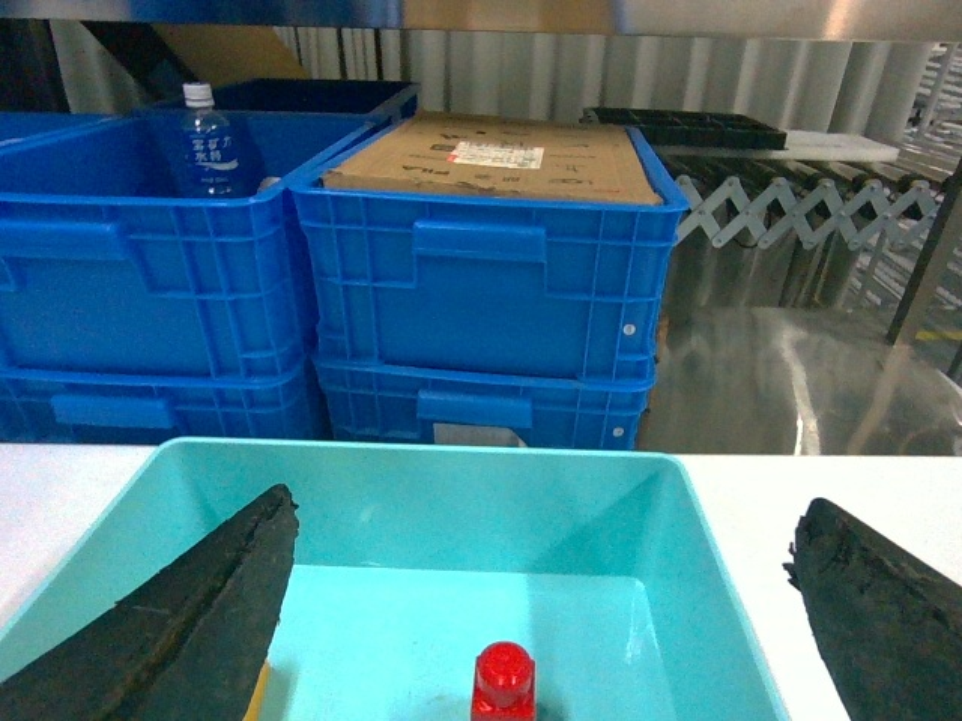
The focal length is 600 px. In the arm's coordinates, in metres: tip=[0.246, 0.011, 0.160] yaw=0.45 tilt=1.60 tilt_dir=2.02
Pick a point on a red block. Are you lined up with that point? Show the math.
Red block: at (504, 684)
Spot straight below the gripper: below the image
Offset right in the image ≈ -0.002 m
Offset up in the image ≈ 0.097 m
Image right, in the arm's axes = (cos(yaw), sin(yaw)) = (cos(0.45), sin(0.45)) = (0.900, 0.435)
Image up, in the arm's axes = (-sin(yaw), cos(yaw)) = (-0.435, 0.900)
Move = offset right * image right + offset up * image up = -0.002 * (0.900, 0.435) + 0.097 * (-0.435, 0.900) = (-0.044, 0.086) m
Goal = tip + move = (0.246, 0.011) + (-0.044, 0.086) = (0.202, 0.097) m
Distance to move = sqrt((-0.044)^2 + 0.086^2) = 0.097 m
Lined up (within 0.02 m)? 0.097 >= 0.02, so no
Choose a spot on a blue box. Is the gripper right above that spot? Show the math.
Blue box: at (699, 518)
Spot straight below the gripper: below the image
Offset right in the image ≈ 0.100 m
Offset up in the image ≈ 0.165 m
Image right, in the arm's axes = (cos(yaw), sin(yaw)) = (cos(0.45), sin(0.45)) = (0.900, 0.435)
Image up, in the arm's axes = (-sin(yaw), cos(yaw)) = (-0.435, 0.900)
Move = offset right * image right + offset up * image up = 0.100 * (0.900, 0.435) + 0.165 * (-0.435, 0.900) = (0.018, 0.192) m
Goal = tip + move = (0.246, 0.011) + (0.018, 0.192) = (0.264, 0.203) m
Distance to move = sqrt(0.018^2 + 0.192^2) = 0.193 m
Lined up (within 0.02 m)? 0.193 >= 0.02, so no
